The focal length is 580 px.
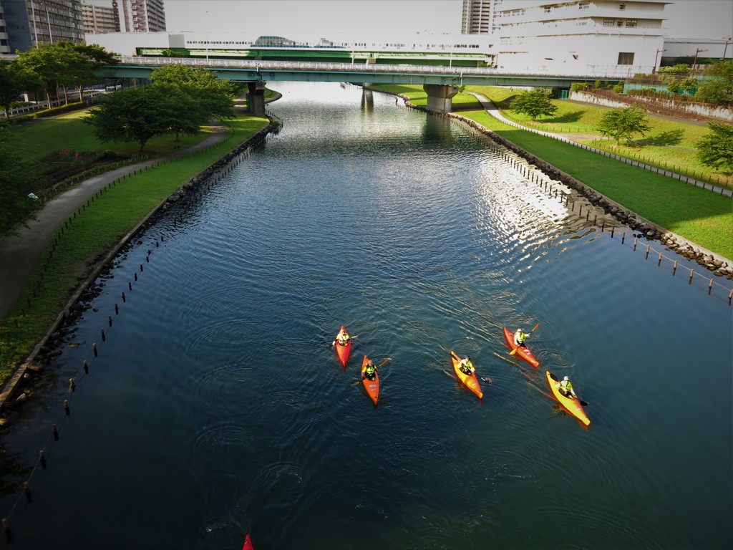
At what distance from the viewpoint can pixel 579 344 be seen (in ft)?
111

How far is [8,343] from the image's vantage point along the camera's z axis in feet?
102

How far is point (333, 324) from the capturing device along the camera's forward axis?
116ft

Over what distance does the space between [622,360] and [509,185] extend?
42877 millimetres

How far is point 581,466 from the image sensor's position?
24.4 m

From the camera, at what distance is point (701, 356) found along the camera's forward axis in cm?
3259

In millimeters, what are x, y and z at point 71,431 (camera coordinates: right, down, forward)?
(-13550, 7177, 26406)

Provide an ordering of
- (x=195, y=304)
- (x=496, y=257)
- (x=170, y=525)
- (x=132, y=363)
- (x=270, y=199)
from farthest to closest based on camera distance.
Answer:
(x=270, y=199) → (x=496, y=257) → (x=195, y=304) → (x=132, y=363) → (x=170, y=525)

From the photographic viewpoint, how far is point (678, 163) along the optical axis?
7275 centimetres

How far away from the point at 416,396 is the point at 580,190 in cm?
4736

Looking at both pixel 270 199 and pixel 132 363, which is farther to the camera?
pixel 270 199

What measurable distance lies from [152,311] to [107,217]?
64.8ft

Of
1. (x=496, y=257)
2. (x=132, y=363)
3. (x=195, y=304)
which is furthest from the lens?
(x=496, y=257)

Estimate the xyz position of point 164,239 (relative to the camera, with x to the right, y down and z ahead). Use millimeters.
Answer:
(-17878, -3133, 50875)

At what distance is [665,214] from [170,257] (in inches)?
1778

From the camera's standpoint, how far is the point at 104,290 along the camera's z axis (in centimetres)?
4025

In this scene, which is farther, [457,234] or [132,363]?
[457,234]

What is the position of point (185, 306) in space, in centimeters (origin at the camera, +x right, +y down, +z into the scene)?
(-1192, 210, 3794)

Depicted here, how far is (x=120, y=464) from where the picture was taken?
24.4 m

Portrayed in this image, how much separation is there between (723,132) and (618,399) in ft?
163

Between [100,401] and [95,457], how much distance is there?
4316mm

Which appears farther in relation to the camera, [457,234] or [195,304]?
[457,234]

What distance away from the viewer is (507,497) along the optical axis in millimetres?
22812
